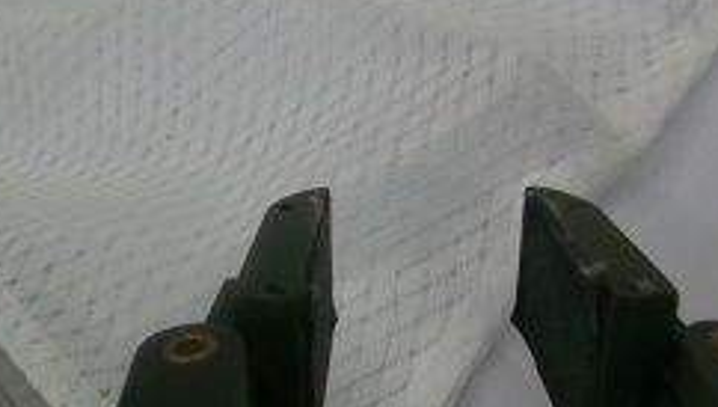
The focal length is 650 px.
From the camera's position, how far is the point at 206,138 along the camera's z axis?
0.182 metres

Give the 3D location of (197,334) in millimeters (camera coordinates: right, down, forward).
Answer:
(-18, 15, 74)

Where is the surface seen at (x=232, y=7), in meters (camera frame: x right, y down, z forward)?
(-0.037, -0.057, 0.192)

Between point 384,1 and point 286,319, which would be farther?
point 384,1

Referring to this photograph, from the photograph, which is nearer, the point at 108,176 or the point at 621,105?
the point at 621,105

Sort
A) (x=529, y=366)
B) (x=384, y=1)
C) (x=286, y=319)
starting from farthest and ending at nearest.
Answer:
(x=384, y=1) → (x=529, y=366) → (x=286, y=319)

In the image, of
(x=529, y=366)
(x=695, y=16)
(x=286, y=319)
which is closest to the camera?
(x=286, y=319)

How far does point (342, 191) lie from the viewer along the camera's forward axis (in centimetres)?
16.3

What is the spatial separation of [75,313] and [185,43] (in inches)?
3.26

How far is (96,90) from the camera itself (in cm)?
19.9

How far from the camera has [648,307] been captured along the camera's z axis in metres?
0.070

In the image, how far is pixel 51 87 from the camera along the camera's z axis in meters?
0.205

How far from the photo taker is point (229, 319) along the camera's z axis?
0.076 metres

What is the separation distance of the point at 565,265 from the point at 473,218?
0.069 m

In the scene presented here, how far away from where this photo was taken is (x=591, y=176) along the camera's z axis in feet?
0.489

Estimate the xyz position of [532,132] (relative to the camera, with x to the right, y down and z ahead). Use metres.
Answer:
(0.042, -0.017, 0.156)

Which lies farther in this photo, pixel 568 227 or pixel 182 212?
pixel 182 212

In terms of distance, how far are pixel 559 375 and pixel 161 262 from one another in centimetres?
11.5

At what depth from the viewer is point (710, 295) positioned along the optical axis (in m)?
0.131

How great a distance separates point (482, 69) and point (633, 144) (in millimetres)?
41

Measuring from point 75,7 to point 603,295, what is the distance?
20.4 cm

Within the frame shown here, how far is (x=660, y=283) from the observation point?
2.81 inches
